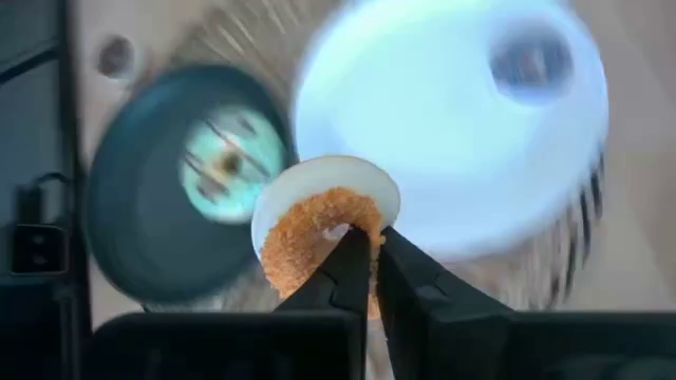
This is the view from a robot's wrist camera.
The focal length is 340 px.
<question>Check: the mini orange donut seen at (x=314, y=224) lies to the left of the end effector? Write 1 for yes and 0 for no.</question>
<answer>1</answer>
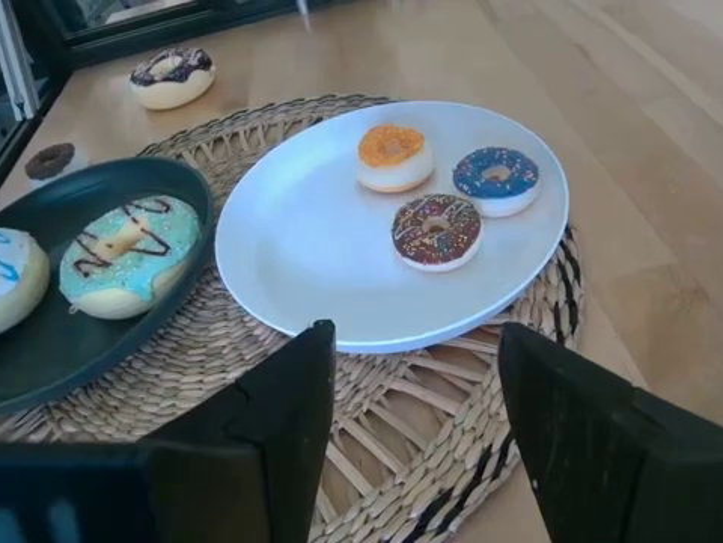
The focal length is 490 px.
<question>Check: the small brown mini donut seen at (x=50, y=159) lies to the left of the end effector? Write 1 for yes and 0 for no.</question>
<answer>1</answer>
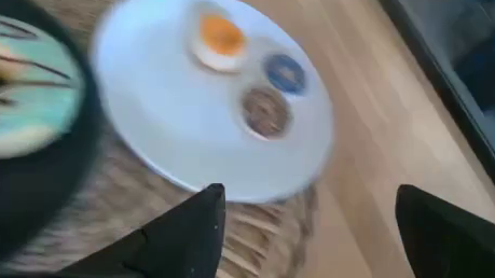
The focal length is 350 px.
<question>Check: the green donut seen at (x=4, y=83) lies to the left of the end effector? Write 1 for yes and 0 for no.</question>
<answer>1</answer>
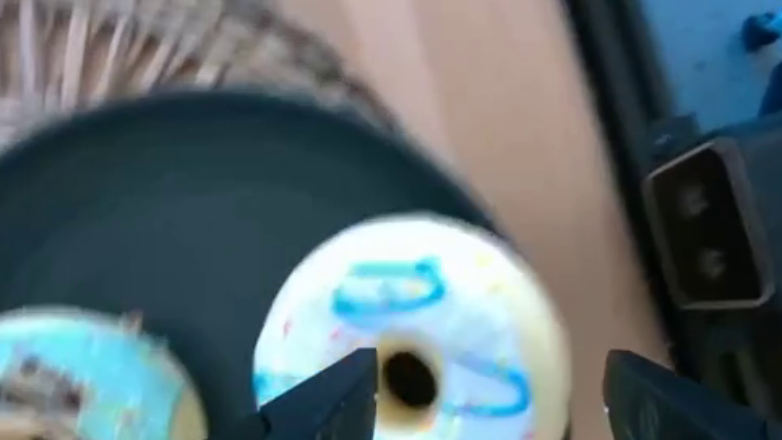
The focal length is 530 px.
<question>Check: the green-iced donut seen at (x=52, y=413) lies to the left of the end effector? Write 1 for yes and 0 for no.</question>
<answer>1</answer>
